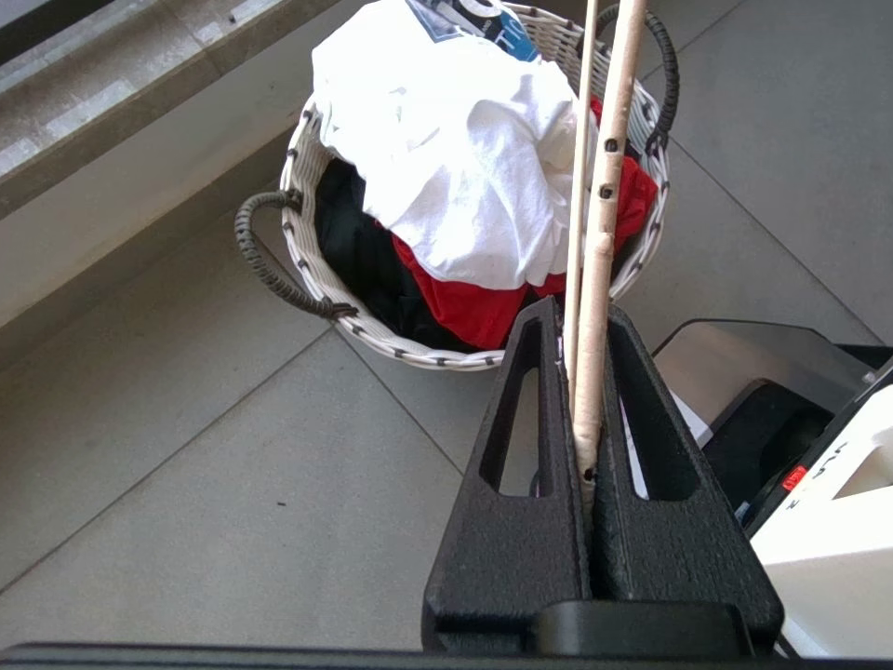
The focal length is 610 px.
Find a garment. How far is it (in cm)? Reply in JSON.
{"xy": [444, 114], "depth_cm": 47.7}
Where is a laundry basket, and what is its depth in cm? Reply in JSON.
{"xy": [324, 299], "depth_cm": 52.6}
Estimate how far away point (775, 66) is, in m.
1.004
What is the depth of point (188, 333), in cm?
83.4
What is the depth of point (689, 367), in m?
0.625
